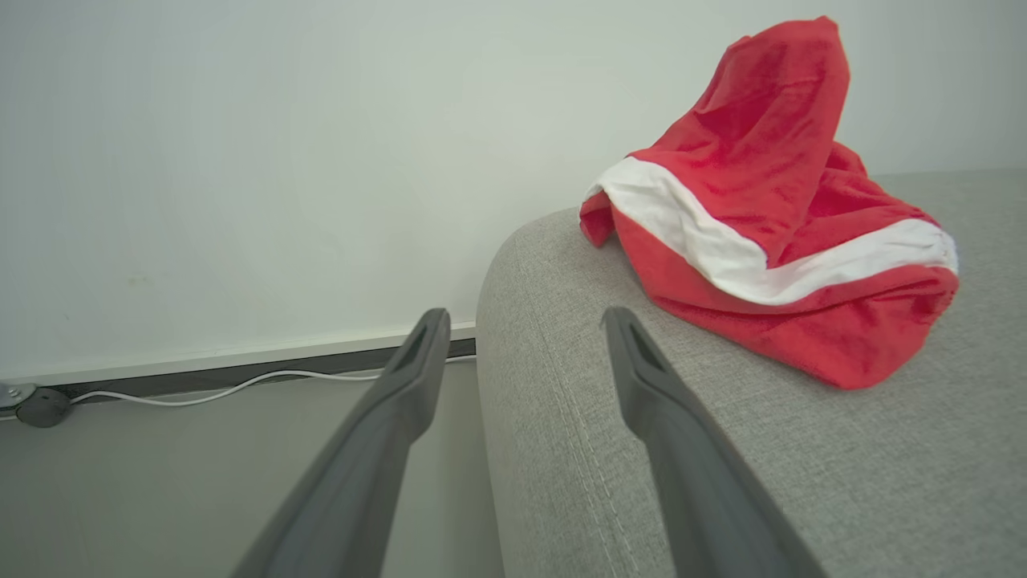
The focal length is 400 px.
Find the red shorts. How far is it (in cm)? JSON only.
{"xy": [769, 240], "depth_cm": 17.6}
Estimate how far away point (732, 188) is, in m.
0.202
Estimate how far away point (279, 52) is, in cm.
37.8
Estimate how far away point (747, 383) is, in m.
0.179
